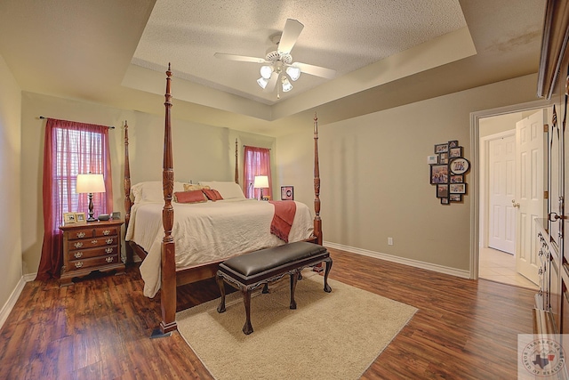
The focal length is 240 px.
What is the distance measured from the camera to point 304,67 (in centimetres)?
251

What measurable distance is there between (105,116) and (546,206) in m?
5.88

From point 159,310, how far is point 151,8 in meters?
2.60

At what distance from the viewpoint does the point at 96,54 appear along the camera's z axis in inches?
90.0

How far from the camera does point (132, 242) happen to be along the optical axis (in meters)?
3.38

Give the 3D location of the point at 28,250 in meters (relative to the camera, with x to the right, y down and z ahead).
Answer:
(-3.31, 0.78, 3.06)

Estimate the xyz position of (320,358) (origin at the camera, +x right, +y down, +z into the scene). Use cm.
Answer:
(25, 118, 166)

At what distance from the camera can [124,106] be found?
144 inches

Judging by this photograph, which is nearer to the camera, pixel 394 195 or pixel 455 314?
pixel 455 314

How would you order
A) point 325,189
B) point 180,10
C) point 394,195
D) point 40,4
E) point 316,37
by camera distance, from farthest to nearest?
point 325,189 > point 394,195 > point 316,37 > point 180,10 > point 40,4

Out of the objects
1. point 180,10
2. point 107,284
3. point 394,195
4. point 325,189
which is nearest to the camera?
point 180,10

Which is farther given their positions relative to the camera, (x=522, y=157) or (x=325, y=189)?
(x=325, y=189)

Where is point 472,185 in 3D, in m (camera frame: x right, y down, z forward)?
(2.44, -0.06, 3.07)

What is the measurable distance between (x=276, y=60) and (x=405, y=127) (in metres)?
2.35

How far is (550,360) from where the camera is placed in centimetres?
127

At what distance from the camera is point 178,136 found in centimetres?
434

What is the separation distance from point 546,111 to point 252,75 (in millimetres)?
3503

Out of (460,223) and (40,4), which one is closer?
(40,4)

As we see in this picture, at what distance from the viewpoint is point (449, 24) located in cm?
229

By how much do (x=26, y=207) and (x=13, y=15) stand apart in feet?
8.02

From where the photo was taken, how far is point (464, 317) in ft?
7.04

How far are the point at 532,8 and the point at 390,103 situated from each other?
6.33ft

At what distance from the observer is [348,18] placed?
7.25 feet
